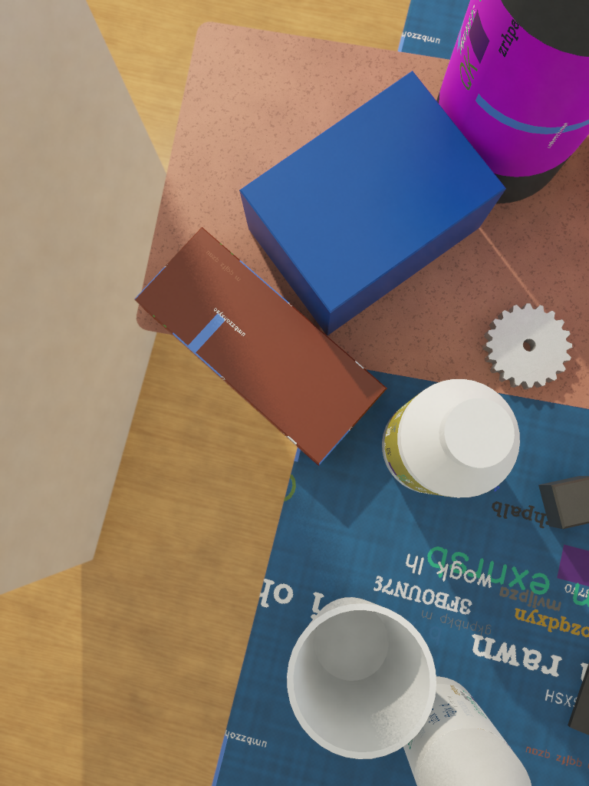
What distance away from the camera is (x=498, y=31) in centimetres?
30.5

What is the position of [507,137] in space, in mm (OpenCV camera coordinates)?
(111, -132, 364)

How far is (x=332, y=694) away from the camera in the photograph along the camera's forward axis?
15.01 inches

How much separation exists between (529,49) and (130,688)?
3.567 feet

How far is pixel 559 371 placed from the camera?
0.422 metres

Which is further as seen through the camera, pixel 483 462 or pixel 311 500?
pixel 311 500

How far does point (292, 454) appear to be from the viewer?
115.7 cm

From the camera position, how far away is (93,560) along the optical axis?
3.748 feet

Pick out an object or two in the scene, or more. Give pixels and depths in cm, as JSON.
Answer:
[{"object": "bottle", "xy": [452, 440], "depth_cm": 30.1}, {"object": "box", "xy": [261, 345], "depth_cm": 40.5}]

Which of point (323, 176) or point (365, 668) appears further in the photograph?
point (365, 668)

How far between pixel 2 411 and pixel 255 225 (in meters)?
0.403

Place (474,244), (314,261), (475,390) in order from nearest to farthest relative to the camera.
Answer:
1. (475,390)
2. (314,261)
3. (474,244)

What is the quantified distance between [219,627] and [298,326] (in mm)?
840

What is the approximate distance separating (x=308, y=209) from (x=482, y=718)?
0.905 ft

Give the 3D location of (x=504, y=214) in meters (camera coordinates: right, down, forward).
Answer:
(0.132, -0.112, 0.441)

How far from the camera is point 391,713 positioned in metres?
0.354

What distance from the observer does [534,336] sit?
1.382 feet

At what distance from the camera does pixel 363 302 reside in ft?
1.345
